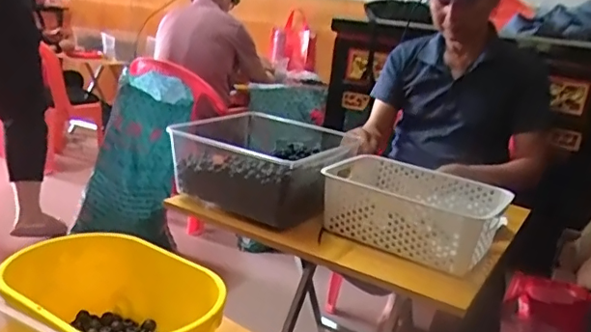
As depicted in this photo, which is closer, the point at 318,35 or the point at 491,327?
the point at 491,327

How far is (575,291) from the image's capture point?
5.004 ft

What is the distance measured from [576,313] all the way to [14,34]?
184.7 centimetres

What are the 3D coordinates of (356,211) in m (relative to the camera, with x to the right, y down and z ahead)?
(0.107, 0.080, 0.954)

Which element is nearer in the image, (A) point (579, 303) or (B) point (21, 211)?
(A) point (579, 303)

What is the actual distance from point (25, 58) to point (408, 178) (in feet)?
4.25

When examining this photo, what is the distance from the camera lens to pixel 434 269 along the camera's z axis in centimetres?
90.7

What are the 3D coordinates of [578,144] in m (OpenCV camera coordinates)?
(0.860, -0.066, 1.655)

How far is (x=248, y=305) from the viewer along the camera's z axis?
193.5 centimetres

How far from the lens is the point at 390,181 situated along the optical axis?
1121 mm

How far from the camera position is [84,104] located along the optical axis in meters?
2.70

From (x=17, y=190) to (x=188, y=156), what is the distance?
1.14 m

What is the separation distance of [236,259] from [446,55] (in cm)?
99.1

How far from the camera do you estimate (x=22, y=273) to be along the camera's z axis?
607mm

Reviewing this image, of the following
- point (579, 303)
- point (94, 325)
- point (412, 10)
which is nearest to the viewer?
point (94, 325)

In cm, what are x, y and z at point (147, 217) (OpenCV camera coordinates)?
(-46.8, 16.3, 172.3)

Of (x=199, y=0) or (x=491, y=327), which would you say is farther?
(x=199, y=0)

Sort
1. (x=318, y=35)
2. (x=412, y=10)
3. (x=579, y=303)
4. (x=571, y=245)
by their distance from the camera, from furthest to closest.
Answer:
1. (x=318, y=35)
2. (x=571, y=245)
3. (x=412, y=10)
4. (x=579, y=303)

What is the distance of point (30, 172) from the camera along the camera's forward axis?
6.087 ft

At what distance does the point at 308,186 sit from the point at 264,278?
1011 mm

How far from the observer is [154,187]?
1.71m

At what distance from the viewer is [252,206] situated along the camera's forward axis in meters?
1.01

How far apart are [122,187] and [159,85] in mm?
418
